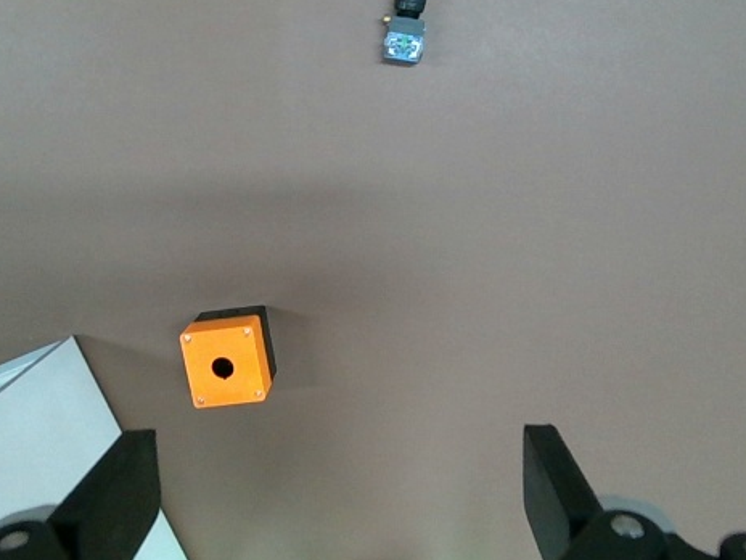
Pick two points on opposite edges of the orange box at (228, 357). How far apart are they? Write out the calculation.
Real size ≈ 8.9 cm
Opposite edges: (221, 311), (235, 402)
Apparent size = √((235 − 221)² + (402 − 311)²) = 92 px
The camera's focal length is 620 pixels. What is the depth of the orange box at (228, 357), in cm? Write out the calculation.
Distance = focal length × real size / apparent size = 620 × 8.9 / 92 = 60.0 cm
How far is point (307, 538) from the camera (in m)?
0.69
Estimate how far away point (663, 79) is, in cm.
59.5
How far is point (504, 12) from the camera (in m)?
0.59
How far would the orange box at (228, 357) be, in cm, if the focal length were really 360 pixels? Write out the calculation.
Distance = focal length × real size / apparent size = 360 × 8.9 / 92 = 34.8 cm
